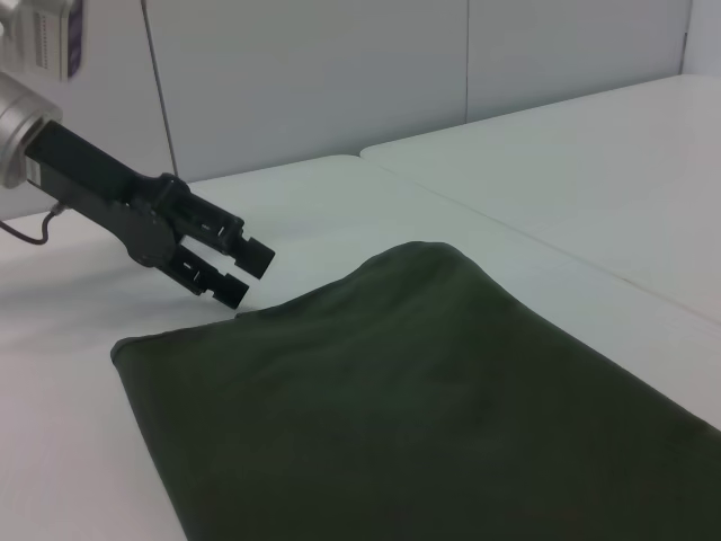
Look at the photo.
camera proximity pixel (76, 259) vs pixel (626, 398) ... pixel (626, 398)
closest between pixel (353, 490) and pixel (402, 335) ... pixel (353, 490)
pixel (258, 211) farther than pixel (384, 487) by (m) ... 0.343
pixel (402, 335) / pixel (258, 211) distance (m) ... 0.281
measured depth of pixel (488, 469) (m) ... 0.314
